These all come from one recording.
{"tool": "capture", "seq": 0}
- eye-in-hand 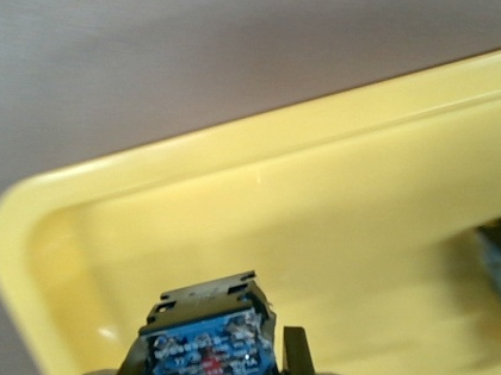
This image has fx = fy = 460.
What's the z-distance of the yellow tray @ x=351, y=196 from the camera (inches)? 7.8 inches.
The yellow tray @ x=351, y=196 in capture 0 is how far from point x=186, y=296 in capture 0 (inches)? 3.4 inches.
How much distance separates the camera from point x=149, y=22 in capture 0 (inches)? 6.9 inches.
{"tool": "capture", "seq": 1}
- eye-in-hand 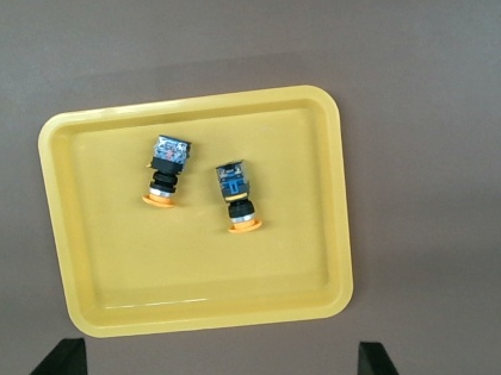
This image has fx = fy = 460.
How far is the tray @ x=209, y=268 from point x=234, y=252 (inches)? 1.4 inches.
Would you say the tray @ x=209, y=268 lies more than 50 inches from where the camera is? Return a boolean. False
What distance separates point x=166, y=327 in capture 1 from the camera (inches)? 21.4 inches.
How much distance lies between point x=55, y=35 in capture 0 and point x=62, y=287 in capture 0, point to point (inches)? 4.1 inches.
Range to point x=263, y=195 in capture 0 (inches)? 7.8 inches.
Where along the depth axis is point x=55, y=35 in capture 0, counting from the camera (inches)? 7.0 inches.
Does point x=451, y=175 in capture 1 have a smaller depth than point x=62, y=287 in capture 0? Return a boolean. False
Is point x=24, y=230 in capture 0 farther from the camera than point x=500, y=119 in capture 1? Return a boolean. False
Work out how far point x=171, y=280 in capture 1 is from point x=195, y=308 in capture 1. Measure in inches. 1.8 inches.
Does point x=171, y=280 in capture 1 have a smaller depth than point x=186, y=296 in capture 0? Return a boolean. False
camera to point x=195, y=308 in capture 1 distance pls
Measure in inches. 21.8 inches.
